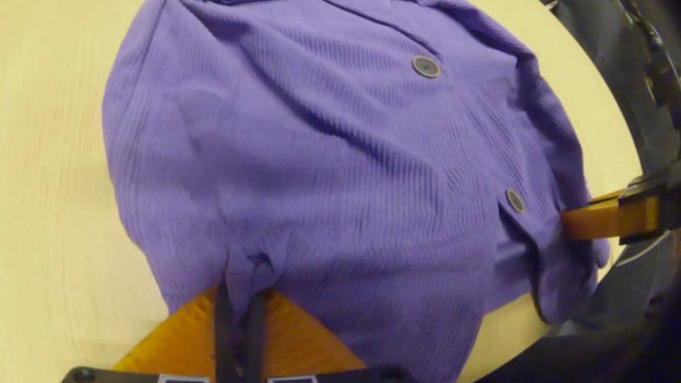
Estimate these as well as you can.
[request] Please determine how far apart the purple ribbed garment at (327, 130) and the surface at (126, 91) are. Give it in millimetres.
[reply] 135mm.
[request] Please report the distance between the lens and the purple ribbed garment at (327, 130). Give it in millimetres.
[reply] 188mm.
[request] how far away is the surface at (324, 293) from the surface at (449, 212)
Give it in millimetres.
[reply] 96mm.
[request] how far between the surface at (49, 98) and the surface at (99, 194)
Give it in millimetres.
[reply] 108mm.
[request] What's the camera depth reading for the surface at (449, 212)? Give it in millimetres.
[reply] 193mm.
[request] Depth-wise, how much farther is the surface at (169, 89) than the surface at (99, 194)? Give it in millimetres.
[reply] 23mm.
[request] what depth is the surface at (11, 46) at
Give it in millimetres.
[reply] 137mm.
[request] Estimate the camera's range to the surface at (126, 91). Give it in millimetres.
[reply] 155mm.
